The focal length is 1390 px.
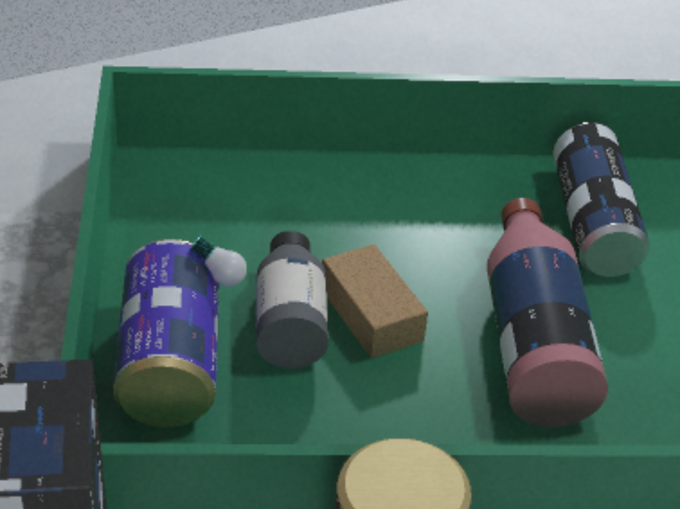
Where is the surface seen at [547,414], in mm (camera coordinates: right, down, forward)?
(140, 108, 931)

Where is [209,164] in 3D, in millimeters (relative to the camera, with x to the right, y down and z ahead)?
(-106, -73, 1135)

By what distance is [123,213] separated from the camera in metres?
1.083

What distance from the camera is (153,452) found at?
81.0 cm

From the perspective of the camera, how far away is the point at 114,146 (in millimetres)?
1118

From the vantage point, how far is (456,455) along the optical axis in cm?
82.2

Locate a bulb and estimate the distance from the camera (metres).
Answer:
(220,263), 0.947 metres

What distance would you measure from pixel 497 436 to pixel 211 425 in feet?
0.631

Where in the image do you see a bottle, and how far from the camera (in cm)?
[544, 322], 92.3 cm

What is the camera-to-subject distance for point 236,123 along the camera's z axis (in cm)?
113.7

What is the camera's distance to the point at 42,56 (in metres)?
2.529

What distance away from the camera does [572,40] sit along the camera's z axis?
1.314 meters

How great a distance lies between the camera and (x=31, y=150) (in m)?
1.142
